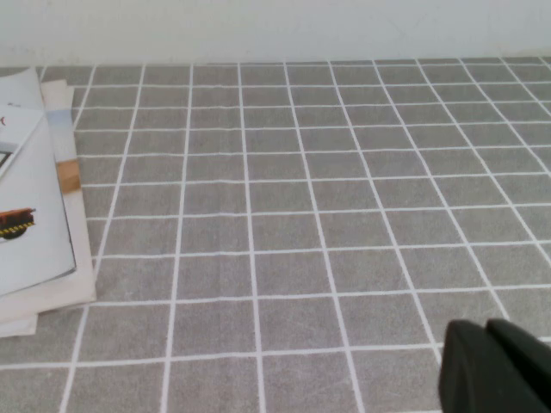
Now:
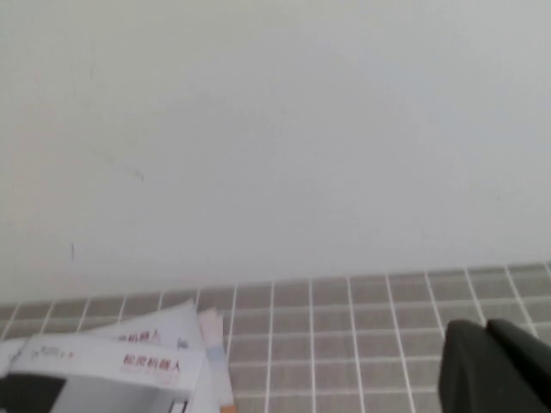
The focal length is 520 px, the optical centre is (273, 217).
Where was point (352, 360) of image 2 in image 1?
[236, 131]
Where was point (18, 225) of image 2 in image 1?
out of view
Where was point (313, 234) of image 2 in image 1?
out of view
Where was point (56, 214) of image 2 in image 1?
out of view
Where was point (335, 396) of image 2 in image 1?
[212, 158]
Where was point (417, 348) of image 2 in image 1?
[314, 124]
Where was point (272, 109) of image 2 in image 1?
out of view
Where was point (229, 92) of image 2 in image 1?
out of view
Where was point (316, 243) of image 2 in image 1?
[200, 2]
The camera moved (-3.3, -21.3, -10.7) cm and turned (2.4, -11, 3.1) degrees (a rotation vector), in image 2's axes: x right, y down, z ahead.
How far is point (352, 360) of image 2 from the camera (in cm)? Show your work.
Match in image 1: (236, 131)
Lens distortion: small
With the camera's turn undone = (236, 131) rotated by (-2.4, 11, -3.1) degrees = (332, 152)
Disparity in y = 152 − 360 = -208 px
Pixels from centre = 152 − 217 = -65 px
Depth = (focal length × move down − pixels from centre × move ahead) ÷ disparity = (520 × (-21.3) − (-65) × (-10.7)) ÷ (-208) = (-11076 − 695.5) ÷ (-208) = -11771.5 ÷ (-208) = 56.6 cm
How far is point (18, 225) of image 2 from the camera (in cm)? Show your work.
Match in image 1: out of view, so can't triangulate
Estimated depth ≈ 58.6 cm
